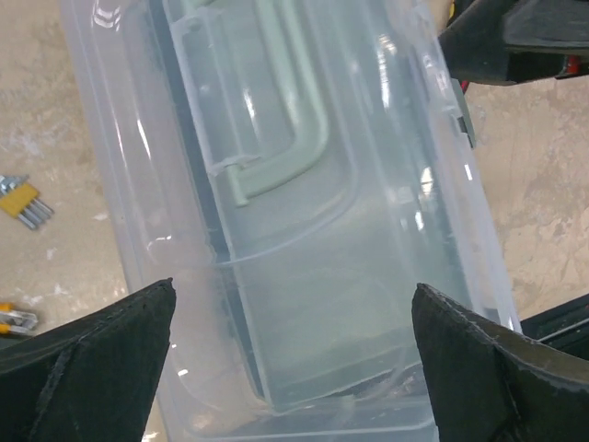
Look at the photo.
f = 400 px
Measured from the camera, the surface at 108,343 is 99 millimetres away.
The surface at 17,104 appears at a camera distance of 425 millimetres.
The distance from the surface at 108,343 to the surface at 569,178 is 626 millimetres.
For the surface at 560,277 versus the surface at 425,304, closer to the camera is the surface at 425,304.
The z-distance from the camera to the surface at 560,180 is 535 millimetres.
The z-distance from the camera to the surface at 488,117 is 526 millimetres.
